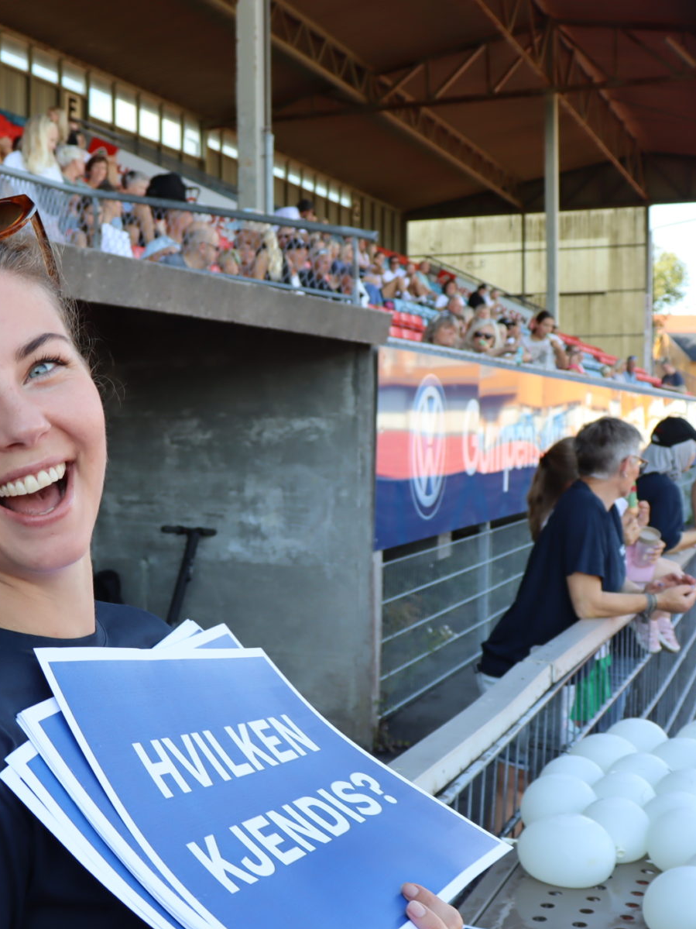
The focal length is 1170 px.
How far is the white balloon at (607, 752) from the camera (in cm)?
315.0
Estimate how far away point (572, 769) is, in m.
2.90
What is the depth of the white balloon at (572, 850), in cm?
243.9
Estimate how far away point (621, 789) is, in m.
2.77
